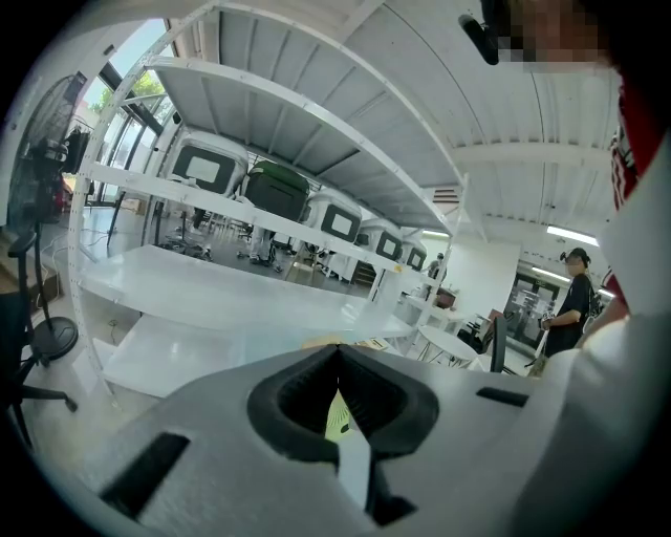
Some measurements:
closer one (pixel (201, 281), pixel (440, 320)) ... pixel (201, 281)
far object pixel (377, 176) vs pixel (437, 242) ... pixel (437, 242)
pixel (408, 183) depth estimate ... 0.68 m
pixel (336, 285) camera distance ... 3.47 m
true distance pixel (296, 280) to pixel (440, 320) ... 2.17 m
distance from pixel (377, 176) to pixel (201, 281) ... 1.05 m
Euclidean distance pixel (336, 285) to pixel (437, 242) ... 3.75 m
